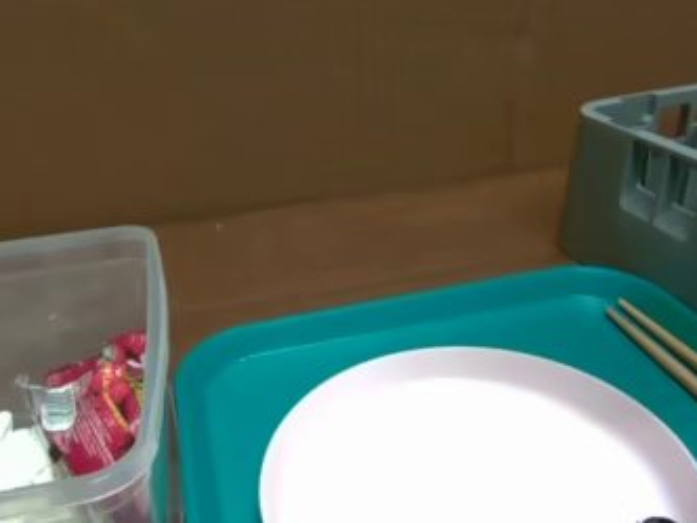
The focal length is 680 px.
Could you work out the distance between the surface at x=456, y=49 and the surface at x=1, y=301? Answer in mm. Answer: about 429 mm
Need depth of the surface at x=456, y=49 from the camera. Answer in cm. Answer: about 60.1 cm
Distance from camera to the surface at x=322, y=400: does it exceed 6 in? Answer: yes
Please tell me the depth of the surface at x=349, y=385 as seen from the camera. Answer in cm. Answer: about 34.2 cm
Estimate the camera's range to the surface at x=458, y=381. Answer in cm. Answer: about 35.5 cm
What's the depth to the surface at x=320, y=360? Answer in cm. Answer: about 40.3 cm
